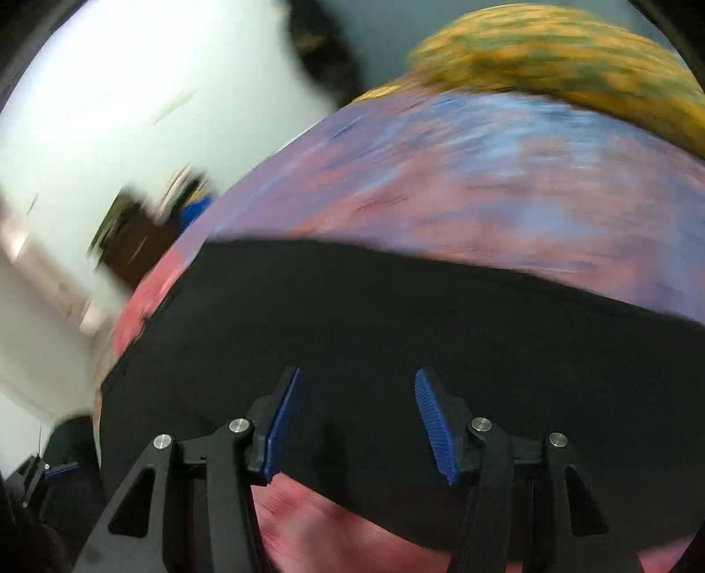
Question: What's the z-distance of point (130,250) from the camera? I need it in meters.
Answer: It's 1.030 meters away.

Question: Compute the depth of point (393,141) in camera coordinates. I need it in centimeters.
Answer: 47.2 centimeters from the camera.

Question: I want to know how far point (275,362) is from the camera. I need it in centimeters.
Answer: I'd say 22.4 centimeters.

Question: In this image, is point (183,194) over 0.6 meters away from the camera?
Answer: yes

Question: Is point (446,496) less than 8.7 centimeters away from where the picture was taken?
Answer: no

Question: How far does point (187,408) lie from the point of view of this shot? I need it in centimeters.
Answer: 21.8 centimeters or so.

